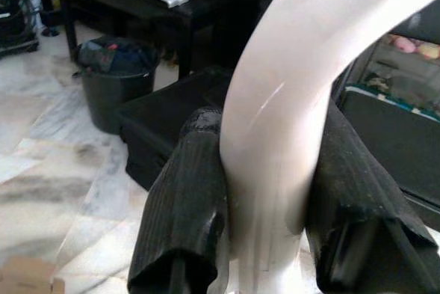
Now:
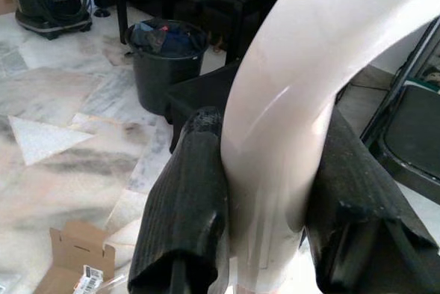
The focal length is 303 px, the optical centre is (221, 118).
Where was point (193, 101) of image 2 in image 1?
[144, 119]
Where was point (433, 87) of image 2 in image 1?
[374, 92]
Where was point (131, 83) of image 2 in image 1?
[82, 103]
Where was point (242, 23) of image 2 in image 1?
[191, 39]
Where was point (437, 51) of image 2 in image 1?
[374, 58]
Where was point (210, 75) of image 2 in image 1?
[165, 91]
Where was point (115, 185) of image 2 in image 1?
[67, 213]
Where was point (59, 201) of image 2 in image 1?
[2, 236]
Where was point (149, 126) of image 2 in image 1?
[103, 146]
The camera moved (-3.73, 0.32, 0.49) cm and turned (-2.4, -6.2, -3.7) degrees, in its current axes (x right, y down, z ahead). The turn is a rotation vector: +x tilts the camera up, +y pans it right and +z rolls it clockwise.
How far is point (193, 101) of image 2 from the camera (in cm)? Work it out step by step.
Match in image 1: (144, 119)
Lens distortion: small
With the camera's turn undone = (144, 119) rotated by (2.4, 6.2, 3.7) degrees = (179, 103)
Shift in x = 179 - 193 = -14 px
Pixels from centre = 179 - 221 = -42 px
Depth = (focal length * move right - pixels from centre * move ahead) / shift = (303 * (-3.73) - (-42) * 0.49) / (-14) = (-1130.19 - (-20.58)) / (-14) = -1109.61 / (-14) = 79.3 cm
